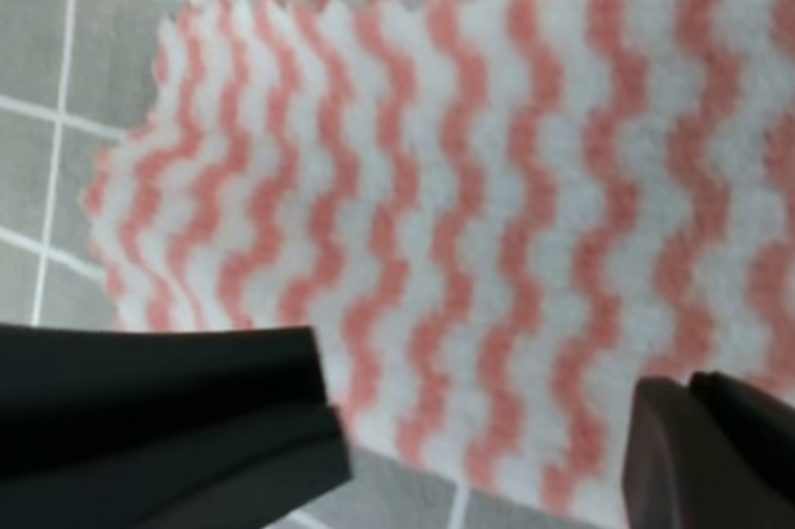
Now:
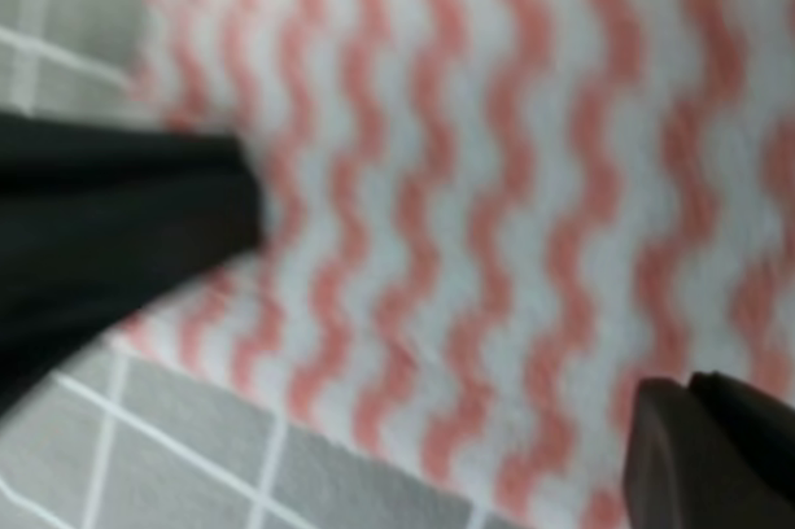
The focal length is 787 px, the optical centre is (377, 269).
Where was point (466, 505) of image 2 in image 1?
[451, 487]
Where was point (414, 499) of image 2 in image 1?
[405, 489]
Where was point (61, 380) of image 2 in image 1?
hidden
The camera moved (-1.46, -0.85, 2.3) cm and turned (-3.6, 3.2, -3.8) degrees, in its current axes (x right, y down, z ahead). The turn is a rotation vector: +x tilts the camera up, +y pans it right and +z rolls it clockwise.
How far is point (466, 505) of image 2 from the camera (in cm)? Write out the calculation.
Same point in image 1: (451, 487)
Lens distortion: small
Corrected for the turn = (451, 487) rotated by (3.6, -3.2, 3.8) degrees = (393, 437)
Disparity in x = 393 - 466 = -73 px
Pixels from centre = 393 - 377 = 16 px
Depth = (focal length * move right - pixels from centre * move ahead) / disparity = (787 * (-1.46) - 16 * 2.3) / (-73) = (-1149.02 - 36.8) / (-73) = -1185.82 / (-73) = 16.2 cm
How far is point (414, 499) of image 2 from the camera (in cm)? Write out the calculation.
Same point in image 1: (405, 489)
Lens distortion: small
Corrected for the turn = (405, 489) rotated by (3.6, -3.2, 3.8) degrees = (348, 436)
Disparity in x = 348 - 414 = -66 px
Pixels from centre = 348 - 377 = -29 px
Depth = (focal length * move right - pixels from centre * move ahead) / disparity = (787 * (-1.46) - (-29) * 2.3) / (-66) = (-1149.02 - (-66.7)) / (-66) = -1082.32 / (-66) = 16.4 cm
